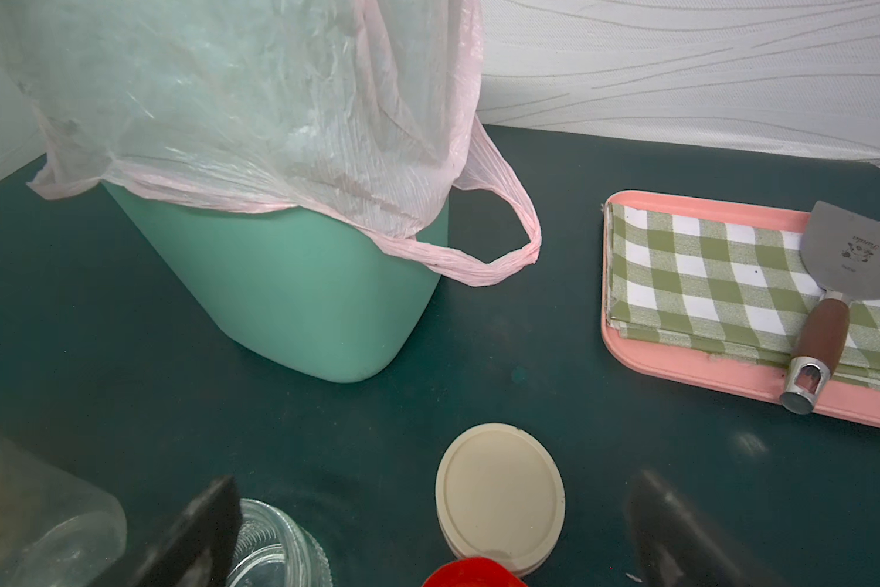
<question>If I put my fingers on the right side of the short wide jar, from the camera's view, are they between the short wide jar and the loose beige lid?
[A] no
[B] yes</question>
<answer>[B]</answer>
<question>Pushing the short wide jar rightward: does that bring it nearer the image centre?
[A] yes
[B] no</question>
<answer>[A]</answer>
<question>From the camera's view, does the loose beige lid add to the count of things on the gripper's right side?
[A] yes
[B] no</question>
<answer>[A]</answer>
